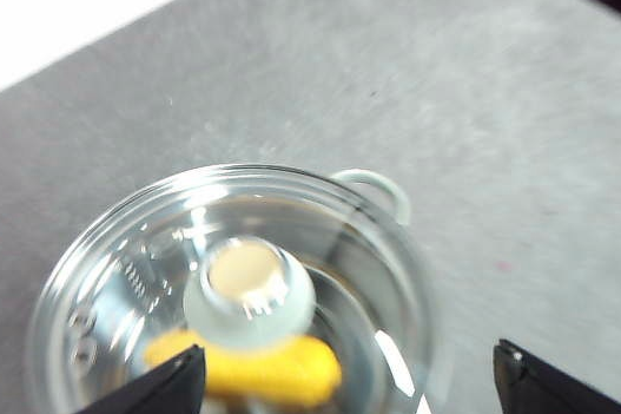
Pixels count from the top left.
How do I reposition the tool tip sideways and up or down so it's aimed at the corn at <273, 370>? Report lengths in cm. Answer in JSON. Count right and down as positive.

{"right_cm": -5.1, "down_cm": 12.7}

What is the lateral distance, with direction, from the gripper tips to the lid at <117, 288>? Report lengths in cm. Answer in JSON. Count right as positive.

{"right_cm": -15.1}

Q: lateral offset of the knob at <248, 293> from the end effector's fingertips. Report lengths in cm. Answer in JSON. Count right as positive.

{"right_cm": -5.2}

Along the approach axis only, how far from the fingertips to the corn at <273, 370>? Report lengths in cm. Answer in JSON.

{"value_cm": 19.1}

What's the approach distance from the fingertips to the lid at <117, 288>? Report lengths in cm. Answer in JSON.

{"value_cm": 20.3}

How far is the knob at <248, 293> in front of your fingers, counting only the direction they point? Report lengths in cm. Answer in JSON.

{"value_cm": 13.3}

